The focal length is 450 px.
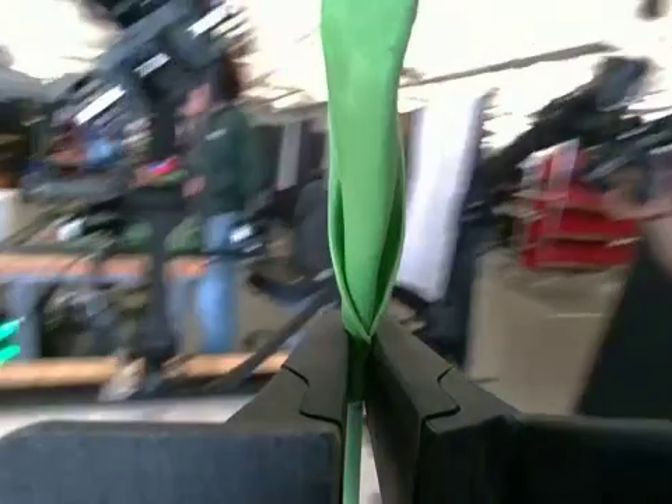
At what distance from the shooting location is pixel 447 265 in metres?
2.871

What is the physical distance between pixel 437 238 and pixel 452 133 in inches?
26.23

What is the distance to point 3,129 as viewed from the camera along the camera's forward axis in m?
4.266

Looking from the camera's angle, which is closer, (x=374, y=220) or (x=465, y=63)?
(x=374, y=220)

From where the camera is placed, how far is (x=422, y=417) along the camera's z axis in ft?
0.199

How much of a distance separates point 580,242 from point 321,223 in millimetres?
3402

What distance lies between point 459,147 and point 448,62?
1.646 meters

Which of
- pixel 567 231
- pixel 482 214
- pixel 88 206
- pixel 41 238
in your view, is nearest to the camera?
pixel 88 206

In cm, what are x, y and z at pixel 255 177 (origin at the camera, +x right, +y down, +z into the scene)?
(-35.6, -32.8, 198.0)

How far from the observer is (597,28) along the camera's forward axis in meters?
3.857

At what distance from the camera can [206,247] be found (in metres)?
2.005

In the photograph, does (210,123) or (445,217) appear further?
(445,217)

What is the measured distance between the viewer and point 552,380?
9.954 feet

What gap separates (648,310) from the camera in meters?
2.263

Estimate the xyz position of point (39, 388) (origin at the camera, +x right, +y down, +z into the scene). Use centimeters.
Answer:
(-54.1, 24.9, 79.3)

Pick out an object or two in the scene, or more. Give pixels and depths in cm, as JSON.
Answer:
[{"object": "green stem", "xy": [352, 252], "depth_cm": 9.1}]

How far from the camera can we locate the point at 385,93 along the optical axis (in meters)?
0.085

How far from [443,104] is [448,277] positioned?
3.679ft
